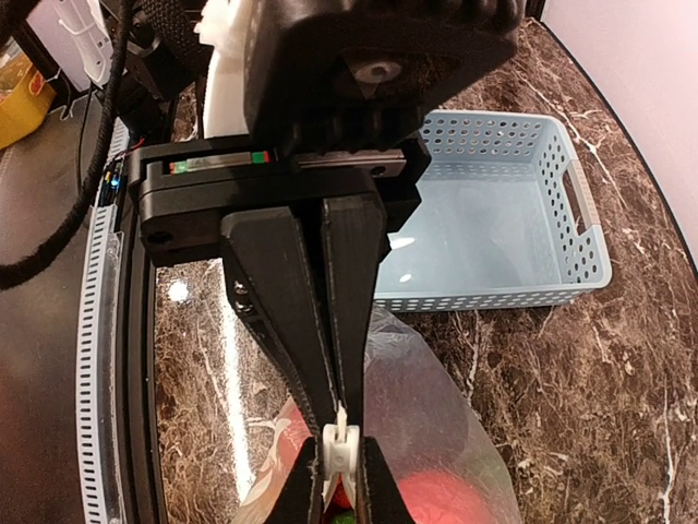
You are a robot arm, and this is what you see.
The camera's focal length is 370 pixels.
The real-world distance between the light-blue slotted basket at [491, 235] and the slider at [340, 450] is approximately 36.8 centimetres.
The depth at the slider at [340, 450] is 8.6 centimetres.
Comparing the surface at [555, 28] and the light-blue slotted basket at [491, 235], the more distant object is the surface at [555, 28].
The distance of the surface at [555, 28] from the surface at [603, 484] is about 77.1 centimetres.
Looking through the camera, the surface at [566, 202] is about 35.6 centimetres away.
